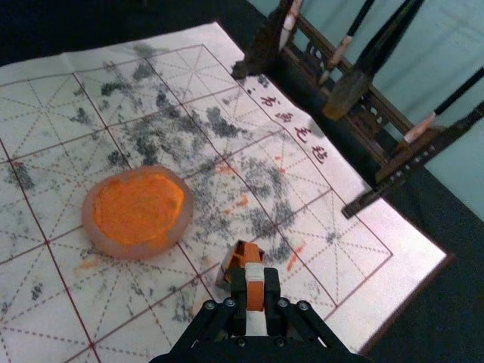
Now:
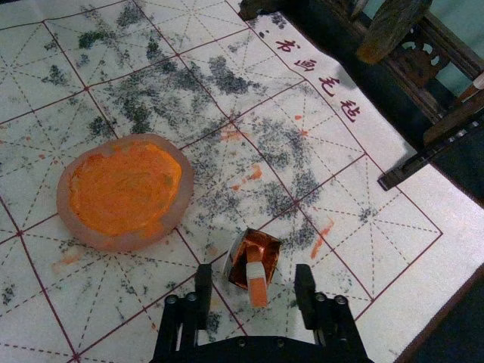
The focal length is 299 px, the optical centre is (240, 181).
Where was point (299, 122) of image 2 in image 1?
[278, 162]
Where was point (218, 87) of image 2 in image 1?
[213, 131]
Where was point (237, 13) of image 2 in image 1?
[230, 73]
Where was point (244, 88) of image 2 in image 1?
[235, 133]
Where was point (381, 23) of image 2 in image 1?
[340, 90]
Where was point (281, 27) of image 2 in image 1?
[265, 86]
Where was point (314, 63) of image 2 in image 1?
[291, 115]
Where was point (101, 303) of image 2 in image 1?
[114, 301]
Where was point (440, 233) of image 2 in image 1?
[391, 254]
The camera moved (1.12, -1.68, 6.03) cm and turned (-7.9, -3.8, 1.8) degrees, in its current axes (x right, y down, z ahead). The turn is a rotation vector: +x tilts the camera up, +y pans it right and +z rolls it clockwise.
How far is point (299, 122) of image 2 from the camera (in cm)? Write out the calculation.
Match in image 1: (278, 162)
Lens distortion: small
Without the rotation = (278, 162) rotated by (7.9, 3.8, -1.8) degrees = (298, 118)
Shift in y = 118 − 122 = -4 px, too small to triangulate
Depth by eye ≈ 29.4 cm
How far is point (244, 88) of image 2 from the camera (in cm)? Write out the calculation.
Match in image 1: (235, 133)
Lens distortion: small
Without the rotation = (235, 133) rotated by (7.9, 3.8, -1.8) degrees = (253, 89)
Shift in x = 253 − 244 = 9 px, too small to triangulate
Depth by eye ≈ 30.8 cm
